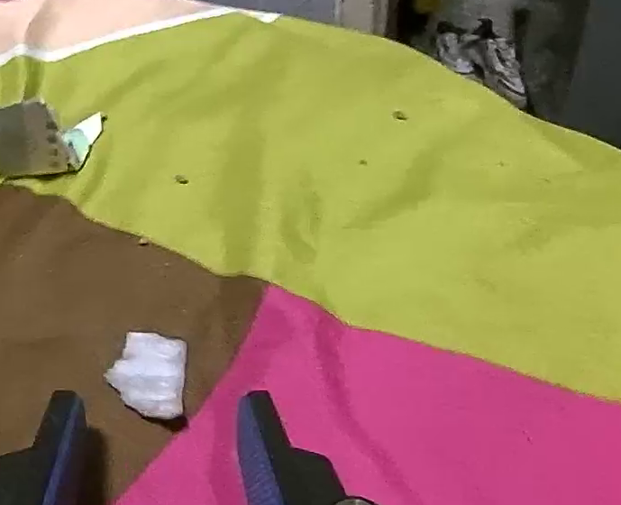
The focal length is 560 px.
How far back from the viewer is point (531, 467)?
4.89 inches

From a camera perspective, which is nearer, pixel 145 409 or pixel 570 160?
pixel 145 409

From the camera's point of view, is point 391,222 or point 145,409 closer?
point 145,409

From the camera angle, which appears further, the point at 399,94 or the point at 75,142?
the point at 399,94

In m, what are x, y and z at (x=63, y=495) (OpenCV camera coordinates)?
(-0.040, 0.042, 0.081)

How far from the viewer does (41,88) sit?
23.8cm

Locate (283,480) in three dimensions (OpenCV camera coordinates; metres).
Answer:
(-0.003, 0.038, 0.089)

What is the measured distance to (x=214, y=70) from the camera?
0.253 meters

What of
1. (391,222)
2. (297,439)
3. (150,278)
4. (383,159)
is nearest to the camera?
(297,439)

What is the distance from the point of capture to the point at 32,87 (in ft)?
0.777

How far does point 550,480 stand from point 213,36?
0.837ft

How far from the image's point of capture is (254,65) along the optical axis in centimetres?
25.9

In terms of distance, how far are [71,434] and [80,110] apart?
17.7 cm

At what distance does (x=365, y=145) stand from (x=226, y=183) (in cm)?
5.9

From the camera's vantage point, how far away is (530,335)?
5.97 inches

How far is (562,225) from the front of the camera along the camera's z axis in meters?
0.180

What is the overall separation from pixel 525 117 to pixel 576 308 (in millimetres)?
120

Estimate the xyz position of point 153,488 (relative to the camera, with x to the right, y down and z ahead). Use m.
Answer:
(-0.033, 0.053, 0.113)

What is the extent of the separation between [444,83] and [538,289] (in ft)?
0.442

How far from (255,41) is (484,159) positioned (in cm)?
13.8

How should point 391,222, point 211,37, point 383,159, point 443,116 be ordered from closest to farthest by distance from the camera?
point 391,222 → point 383,159 → point 443,116 → point 211,37

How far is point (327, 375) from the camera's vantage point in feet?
0.462

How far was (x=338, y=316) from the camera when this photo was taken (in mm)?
157
